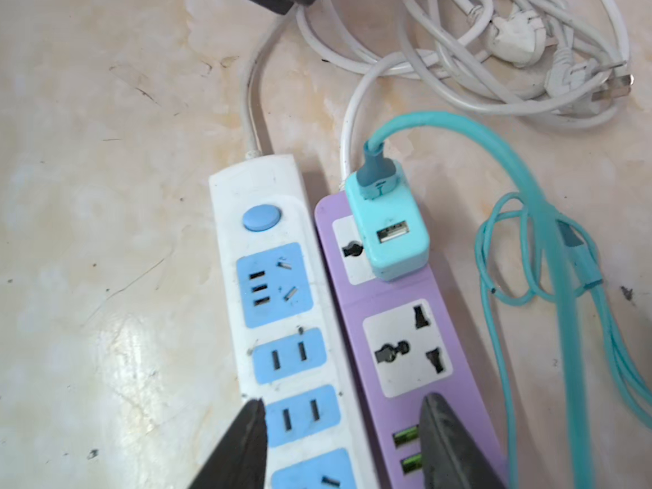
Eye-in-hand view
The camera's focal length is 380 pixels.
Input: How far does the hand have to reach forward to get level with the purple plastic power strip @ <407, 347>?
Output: 6.7 cm ahead.
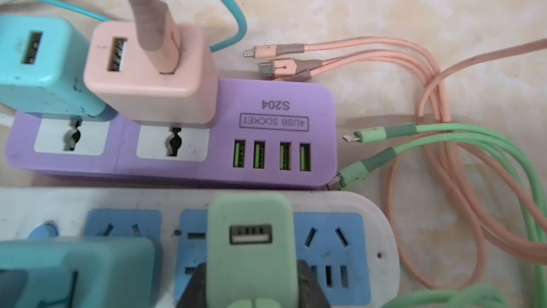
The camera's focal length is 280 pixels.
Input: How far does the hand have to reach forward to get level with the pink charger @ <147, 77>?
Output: 2.6 cm ahead.
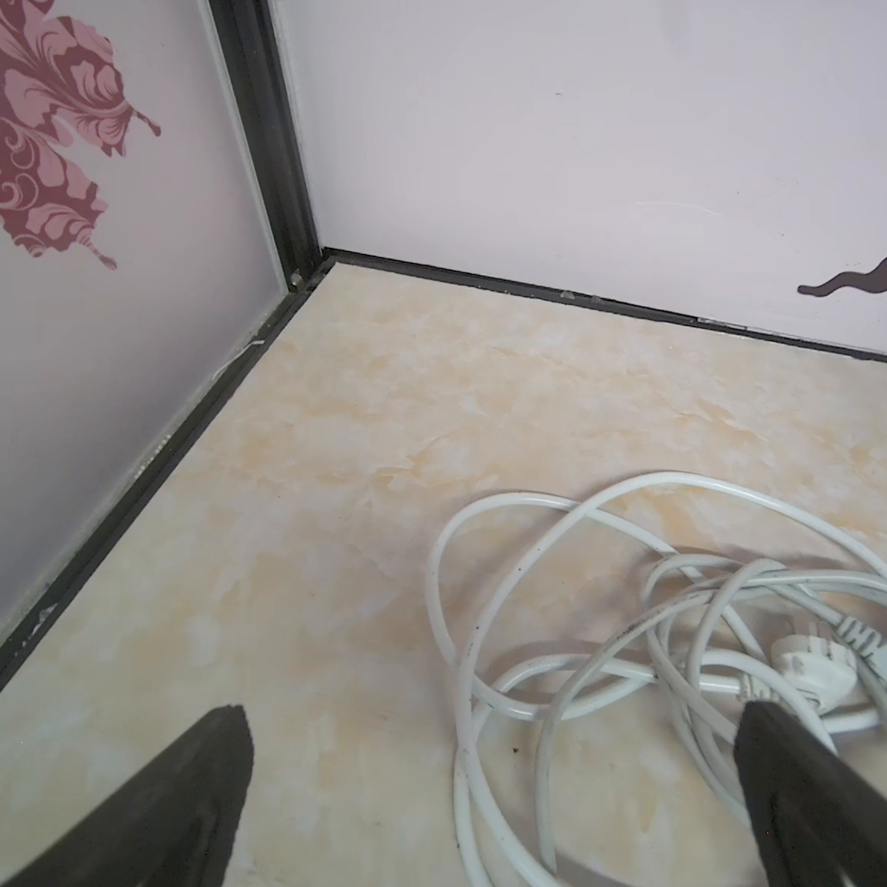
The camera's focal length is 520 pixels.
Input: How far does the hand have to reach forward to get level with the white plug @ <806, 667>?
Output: 10.5 cm ahead.
